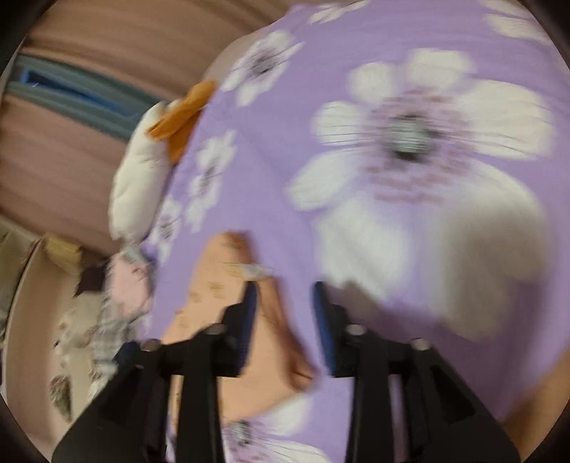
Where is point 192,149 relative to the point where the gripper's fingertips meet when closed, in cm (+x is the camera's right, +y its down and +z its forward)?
(-32.2, -32.0, 51.7)

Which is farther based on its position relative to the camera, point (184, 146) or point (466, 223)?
point (184, 146)

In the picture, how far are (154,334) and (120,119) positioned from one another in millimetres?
1444

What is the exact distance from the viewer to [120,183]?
64.2cm

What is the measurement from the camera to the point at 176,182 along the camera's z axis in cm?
67.6

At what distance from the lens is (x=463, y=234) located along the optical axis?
0.389ft

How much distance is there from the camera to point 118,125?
107.9cm

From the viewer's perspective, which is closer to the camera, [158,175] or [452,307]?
[452,307]

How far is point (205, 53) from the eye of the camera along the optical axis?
1056 mm

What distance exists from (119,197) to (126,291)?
0.411m

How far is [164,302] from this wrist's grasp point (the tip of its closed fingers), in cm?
60.3

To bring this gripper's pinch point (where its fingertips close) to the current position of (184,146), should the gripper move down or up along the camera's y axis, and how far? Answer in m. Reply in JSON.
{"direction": "up", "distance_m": 0.353}

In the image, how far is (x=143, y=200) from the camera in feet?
2.168

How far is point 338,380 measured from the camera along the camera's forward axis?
0.475 ft

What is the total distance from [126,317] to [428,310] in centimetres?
109.7

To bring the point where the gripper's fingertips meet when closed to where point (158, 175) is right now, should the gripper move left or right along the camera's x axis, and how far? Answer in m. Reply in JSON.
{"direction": "left", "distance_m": 0.460}

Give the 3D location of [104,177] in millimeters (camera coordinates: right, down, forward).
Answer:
(-1430, -445, 1230)

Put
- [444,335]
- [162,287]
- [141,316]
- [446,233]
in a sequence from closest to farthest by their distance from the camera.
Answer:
[444,335] → [446,233] → [162,287] → [141,316]

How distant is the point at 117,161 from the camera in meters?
1.223

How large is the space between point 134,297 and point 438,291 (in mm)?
1013

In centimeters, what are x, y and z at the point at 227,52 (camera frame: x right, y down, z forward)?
(-42.7, -127.3, 111.0)

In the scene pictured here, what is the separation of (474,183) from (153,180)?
827mm

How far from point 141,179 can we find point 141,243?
0.927ft

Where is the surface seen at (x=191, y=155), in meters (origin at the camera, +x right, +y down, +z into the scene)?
(-0.320, -0.261, 0.643)

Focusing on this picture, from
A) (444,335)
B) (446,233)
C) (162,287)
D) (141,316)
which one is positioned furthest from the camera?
(141,316)

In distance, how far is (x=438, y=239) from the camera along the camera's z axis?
0.132m

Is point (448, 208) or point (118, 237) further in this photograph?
point (118, 237)
